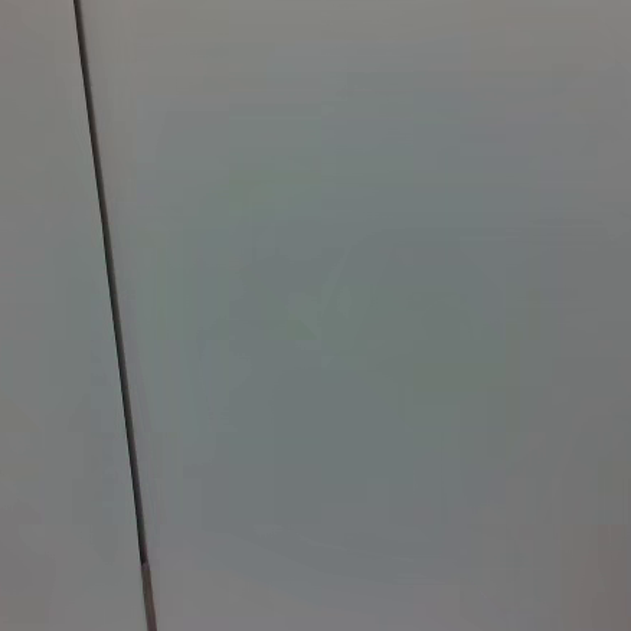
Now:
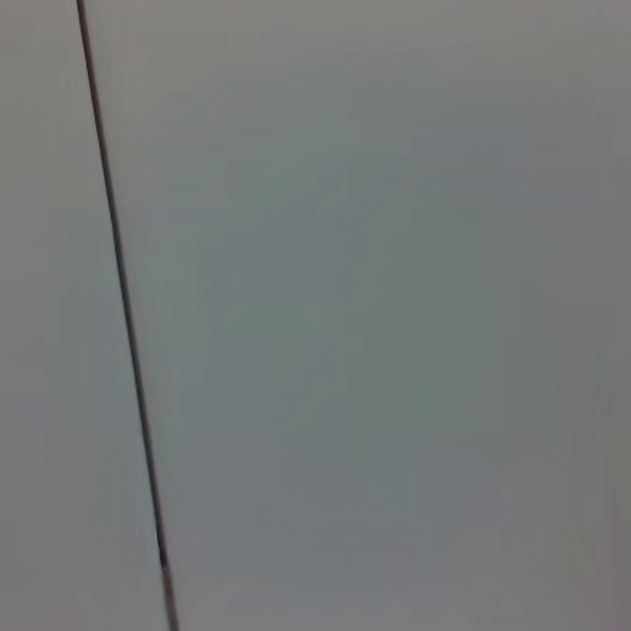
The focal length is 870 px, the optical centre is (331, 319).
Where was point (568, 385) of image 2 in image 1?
[542, 396]
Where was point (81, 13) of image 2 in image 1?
[78, 22]
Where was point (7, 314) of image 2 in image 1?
out of view
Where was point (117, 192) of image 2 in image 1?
[108, 195]
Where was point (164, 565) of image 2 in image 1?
[144, 561]
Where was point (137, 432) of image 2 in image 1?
[121, 430]
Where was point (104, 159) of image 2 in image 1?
[96, 163]
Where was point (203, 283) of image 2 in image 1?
[190, 286]
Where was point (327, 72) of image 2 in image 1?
[316, 86]
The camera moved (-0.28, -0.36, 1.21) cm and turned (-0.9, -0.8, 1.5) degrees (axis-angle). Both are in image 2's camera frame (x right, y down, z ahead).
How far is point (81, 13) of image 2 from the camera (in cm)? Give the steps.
Same point in image 1: (78, 22)
Lens distortion: small
Corrected for the turn = (78, 22) rotated by (0.9, 0.8, -1.5) degrees = (82, 14)
Parallax in x = 82 - 81 = 1 px, too small to triangulate
Estimated depth ≈ 42.1 cm
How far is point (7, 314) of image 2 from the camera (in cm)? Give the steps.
Same point in image 1: out of view, so can't triangulate
Estimated depth ≈ 38.7 cm
